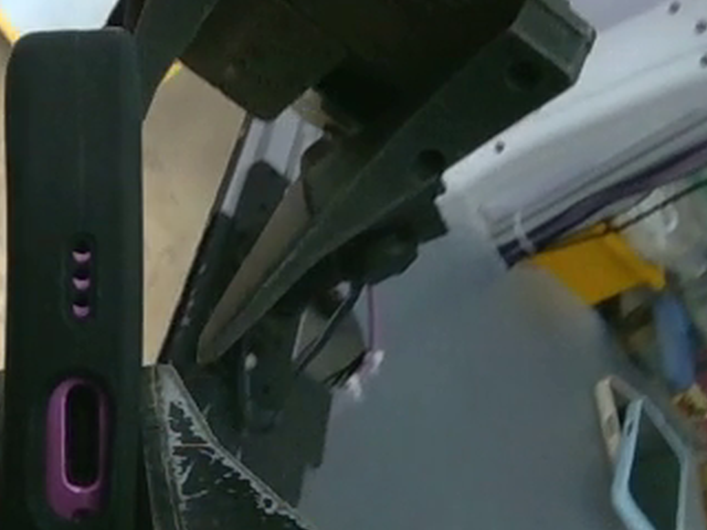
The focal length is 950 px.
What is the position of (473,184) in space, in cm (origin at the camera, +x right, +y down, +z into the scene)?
(6.5, -4.7, 57.4)

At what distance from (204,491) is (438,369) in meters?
0.684

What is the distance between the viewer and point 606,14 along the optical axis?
799 mm

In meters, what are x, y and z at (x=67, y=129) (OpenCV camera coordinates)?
(-0.026, -0.013, 0.085)

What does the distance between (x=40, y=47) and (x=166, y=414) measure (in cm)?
5.1

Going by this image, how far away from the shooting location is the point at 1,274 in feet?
1.600

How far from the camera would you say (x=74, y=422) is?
0.272 feet

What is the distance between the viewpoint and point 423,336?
2.539ft

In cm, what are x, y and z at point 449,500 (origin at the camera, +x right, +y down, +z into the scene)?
(6.2, 16.3, 70.0)

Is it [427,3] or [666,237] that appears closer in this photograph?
[427,3]

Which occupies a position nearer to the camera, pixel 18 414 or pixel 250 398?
pixel 18 414

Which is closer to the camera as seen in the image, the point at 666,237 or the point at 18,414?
the point at 18,414

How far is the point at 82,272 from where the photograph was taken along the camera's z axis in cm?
8.4

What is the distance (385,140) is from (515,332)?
0.664 metres

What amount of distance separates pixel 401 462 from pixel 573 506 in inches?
8.55

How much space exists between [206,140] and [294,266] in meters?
0.448

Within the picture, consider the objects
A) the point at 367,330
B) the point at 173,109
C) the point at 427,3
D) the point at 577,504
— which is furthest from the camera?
the point at 577,504

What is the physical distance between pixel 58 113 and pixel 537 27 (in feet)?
0.550

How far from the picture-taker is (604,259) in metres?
0.983

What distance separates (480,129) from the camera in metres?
0.247

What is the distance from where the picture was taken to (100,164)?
0.084 m

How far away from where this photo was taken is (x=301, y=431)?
608 millimetres

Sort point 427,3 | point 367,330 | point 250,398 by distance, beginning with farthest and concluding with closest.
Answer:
point 367,330 → point 250,398 → point 427,3
